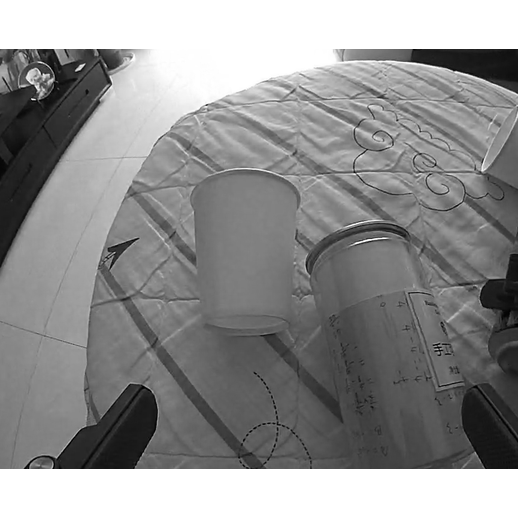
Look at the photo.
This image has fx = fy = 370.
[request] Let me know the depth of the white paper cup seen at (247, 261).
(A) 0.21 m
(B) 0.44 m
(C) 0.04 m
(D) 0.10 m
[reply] (A) 0.21 m
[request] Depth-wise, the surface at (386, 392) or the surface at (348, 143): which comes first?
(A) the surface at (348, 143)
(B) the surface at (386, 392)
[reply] (B) the surface at (386, 392)
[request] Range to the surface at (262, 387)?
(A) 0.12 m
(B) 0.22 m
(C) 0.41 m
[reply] (B) 0.22 m
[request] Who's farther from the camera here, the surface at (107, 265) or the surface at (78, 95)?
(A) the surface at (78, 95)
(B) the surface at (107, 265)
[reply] (A) the surface at (78, 95)
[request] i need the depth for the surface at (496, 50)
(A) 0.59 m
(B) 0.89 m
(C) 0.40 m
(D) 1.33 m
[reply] (D) 1.33 m
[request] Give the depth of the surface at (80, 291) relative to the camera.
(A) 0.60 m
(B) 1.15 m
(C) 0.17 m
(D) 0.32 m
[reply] (B) 1.15 m
